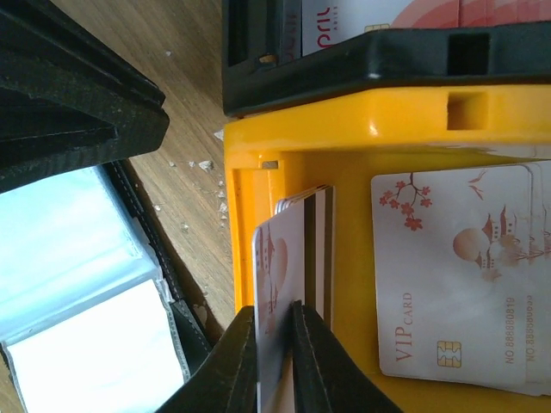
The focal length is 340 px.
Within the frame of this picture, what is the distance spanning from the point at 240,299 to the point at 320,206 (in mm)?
43

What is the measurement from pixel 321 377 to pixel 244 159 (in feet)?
0.21

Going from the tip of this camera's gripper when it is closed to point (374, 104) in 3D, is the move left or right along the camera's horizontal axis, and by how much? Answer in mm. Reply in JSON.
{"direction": "right", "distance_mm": 18}

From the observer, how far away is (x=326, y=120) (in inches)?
2.87

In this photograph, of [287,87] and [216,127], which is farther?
[216,127]

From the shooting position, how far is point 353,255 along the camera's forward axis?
0.14 meters

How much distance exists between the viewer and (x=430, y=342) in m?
0.14

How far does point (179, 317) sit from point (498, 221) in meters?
0.14

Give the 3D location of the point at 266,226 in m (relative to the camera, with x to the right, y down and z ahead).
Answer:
(-0.002, 0.004, 0.076)

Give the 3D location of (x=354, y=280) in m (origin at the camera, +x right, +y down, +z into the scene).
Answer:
(0.033, 0.031, 0.143)

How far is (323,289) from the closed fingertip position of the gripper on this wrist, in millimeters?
33

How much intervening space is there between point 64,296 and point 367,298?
0.14 metres

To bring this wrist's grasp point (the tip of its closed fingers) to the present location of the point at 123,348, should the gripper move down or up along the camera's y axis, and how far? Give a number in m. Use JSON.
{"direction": "down", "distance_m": 0.034}

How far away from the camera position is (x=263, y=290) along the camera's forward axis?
0.08 metres

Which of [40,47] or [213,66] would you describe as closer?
[40,47]

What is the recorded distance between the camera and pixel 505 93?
0.194 ft

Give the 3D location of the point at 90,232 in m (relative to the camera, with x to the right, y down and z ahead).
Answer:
(-0.081, 0.011, 0.146)

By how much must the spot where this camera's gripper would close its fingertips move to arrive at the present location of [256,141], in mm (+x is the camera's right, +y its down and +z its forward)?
(-6, -52, 0)

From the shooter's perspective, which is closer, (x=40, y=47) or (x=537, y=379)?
(x=40, y=47)

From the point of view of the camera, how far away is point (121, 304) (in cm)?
15.3

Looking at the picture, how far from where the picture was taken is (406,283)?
13.5 cm

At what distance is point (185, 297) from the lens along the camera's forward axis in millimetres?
156

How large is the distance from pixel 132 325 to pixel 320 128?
0.13m

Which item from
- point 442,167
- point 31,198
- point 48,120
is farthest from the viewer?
point 31,198

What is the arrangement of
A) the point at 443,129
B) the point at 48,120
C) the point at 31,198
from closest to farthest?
the point at 443,129 → the point at 48,120 → the point at 31,198

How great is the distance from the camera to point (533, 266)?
0.12 m

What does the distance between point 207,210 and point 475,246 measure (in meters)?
0.11
